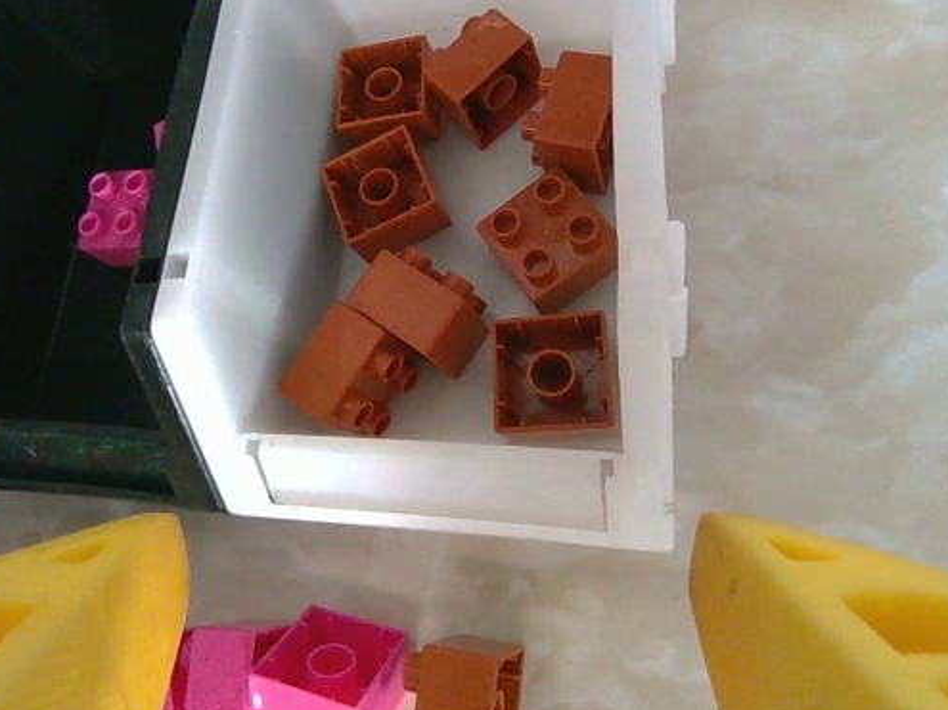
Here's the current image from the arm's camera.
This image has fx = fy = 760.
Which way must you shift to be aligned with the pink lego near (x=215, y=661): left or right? That's left.
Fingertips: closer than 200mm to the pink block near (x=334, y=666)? Yes.
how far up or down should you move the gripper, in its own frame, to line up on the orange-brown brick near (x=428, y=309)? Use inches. Move the gripper 1.2in down.
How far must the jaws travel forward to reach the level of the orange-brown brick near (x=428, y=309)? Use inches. 4.6in along the approach axis.
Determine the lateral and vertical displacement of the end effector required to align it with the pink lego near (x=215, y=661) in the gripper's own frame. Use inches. To line the gripper up with the pink lego near (x=215, y=661) in its own frame, it should move 2.3in left and 4.3in down.
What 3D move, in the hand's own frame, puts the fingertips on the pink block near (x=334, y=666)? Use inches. Move the gripper 1.1in left, 4.2in down and 2.5in forward.
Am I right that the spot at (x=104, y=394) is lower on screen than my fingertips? No.
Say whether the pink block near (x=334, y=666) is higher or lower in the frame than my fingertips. The pink block near (x=334, y=666) is lower in the frame.
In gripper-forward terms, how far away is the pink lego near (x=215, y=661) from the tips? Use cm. 6.5cm in the pointing direction.
